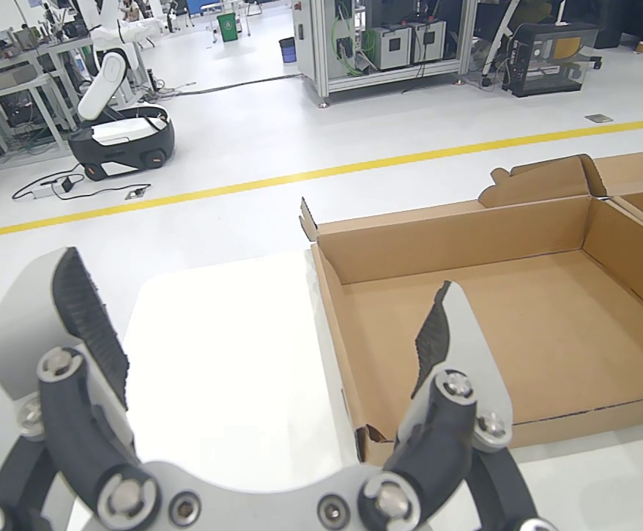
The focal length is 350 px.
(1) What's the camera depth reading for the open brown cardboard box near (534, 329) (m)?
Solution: 0.4
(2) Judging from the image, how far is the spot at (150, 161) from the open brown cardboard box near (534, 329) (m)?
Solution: 2.5
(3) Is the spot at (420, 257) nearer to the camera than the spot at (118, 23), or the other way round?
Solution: spot at (420, 257)
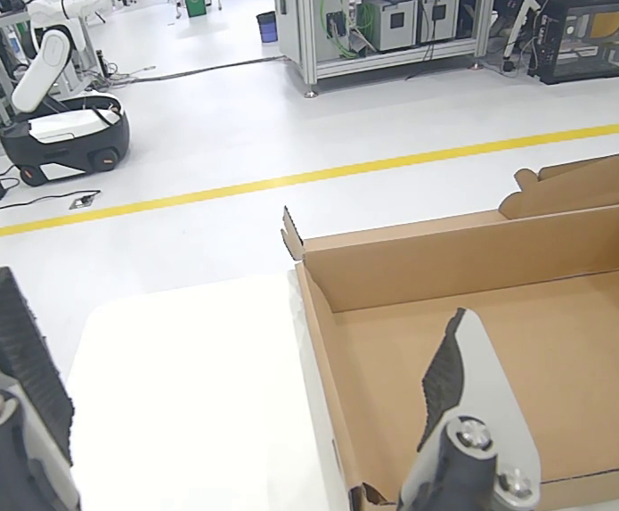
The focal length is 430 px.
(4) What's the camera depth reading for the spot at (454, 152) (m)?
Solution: 2.2
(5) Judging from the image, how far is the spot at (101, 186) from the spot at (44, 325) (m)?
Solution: 1.1
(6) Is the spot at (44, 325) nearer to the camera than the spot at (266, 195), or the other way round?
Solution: spot at (44, 325)
